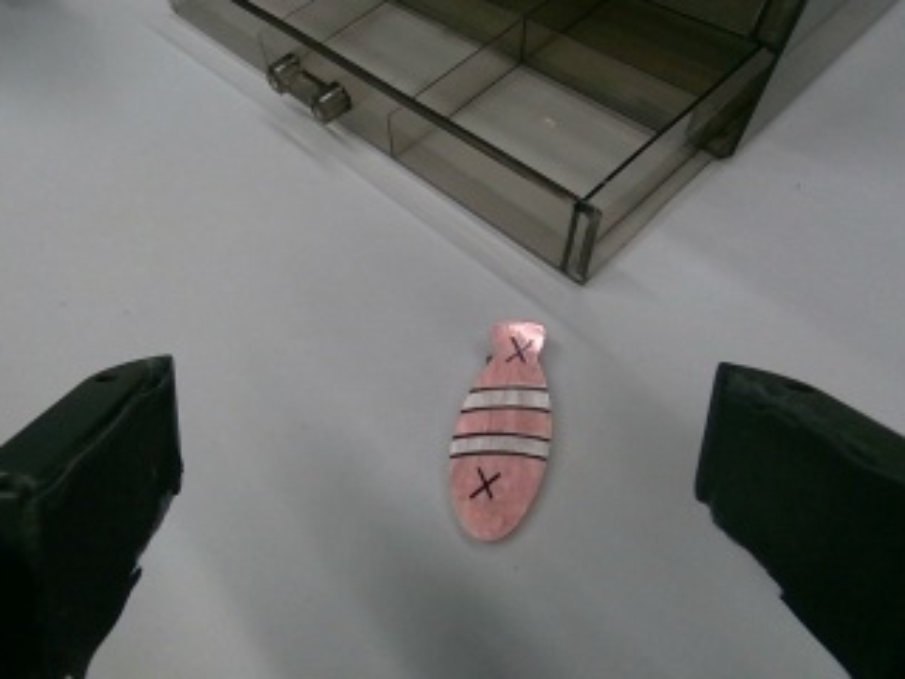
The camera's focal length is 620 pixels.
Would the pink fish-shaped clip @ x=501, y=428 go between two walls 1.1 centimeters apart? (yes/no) No.
